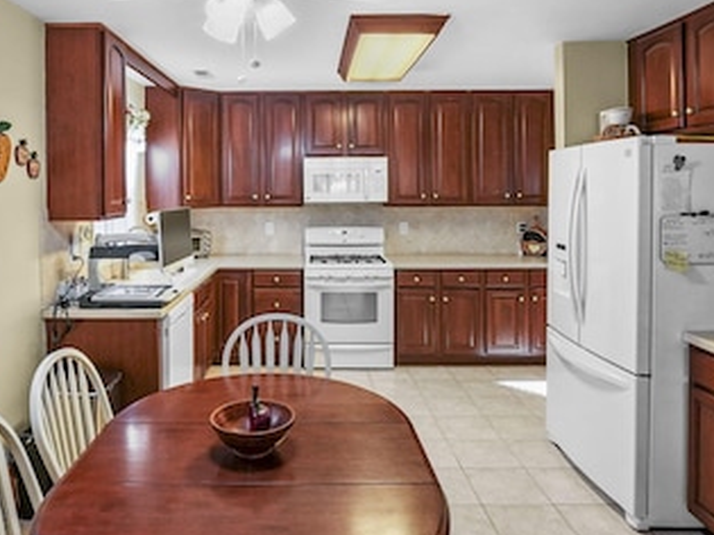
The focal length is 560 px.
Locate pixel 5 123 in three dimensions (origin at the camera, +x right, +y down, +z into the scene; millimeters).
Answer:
(-1584, -647, 2288)

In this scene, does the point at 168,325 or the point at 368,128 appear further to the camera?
the point at 368,128

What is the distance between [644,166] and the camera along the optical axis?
255cm

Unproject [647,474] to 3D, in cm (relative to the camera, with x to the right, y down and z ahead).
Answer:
(123, 87, 275)

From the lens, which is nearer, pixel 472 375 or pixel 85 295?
pixel 85 295

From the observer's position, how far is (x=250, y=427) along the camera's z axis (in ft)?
5.37

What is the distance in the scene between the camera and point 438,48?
3465mm

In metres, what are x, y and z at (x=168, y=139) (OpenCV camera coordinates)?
(-1.66, -1.13, 4.64)

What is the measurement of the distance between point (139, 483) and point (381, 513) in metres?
0.61

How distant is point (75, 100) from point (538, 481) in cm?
312

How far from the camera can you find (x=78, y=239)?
10.6 feet

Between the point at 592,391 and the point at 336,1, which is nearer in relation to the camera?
the point at 336,1

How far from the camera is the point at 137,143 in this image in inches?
177

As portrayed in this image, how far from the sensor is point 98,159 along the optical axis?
2815mm

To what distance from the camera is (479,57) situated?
3788 mm

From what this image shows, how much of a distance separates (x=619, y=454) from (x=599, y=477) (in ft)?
0.80

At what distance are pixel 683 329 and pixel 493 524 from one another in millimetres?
1196

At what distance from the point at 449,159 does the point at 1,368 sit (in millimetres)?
3851

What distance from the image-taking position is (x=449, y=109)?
5.00 m

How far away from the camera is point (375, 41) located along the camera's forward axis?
292cm

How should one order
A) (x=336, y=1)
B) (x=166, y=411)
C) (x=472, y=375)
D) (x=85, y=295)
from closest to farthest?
(x=166, y=411), (x=336, y=1), (x=85, y=295), (x=472, y=375)

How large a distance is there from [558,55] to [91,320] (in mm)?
3116

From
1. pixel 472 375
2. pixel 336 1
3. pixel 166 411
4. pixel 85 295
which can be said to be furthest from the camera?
pixel 472 375
